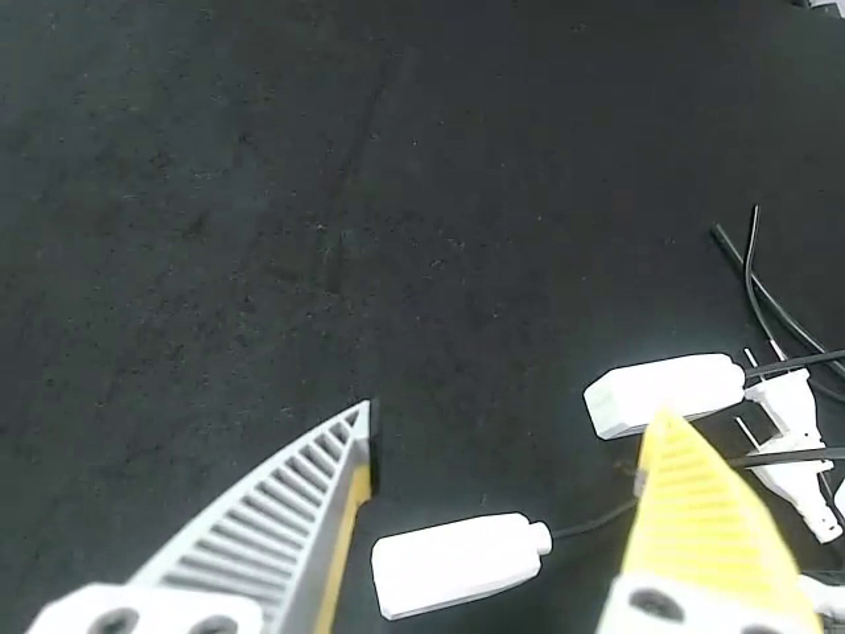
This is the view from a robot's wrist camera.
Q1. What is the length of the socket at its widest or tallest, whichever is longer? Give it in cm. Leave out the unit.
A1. 5.7

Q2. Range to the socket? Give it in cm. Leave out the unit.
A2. 17.3

